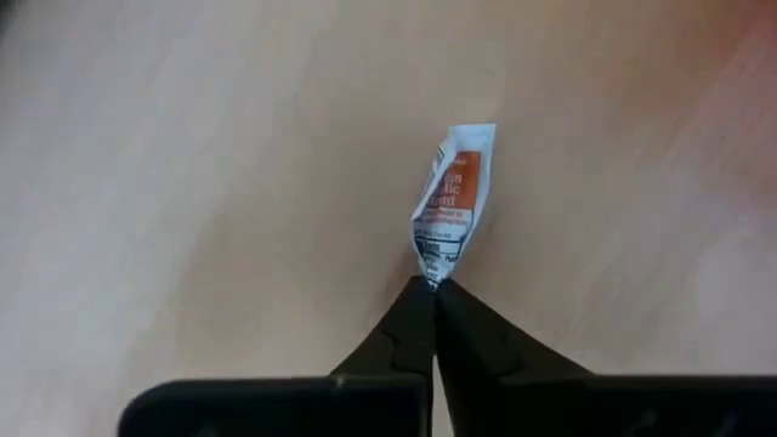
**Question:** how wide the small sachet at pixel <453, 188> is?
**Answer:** 0.6 inches

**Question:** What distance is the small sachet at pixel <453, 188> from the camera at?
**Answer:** 3.9 inches

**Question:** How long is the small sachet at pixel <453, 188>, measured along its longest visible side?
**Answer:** 1.6 inches

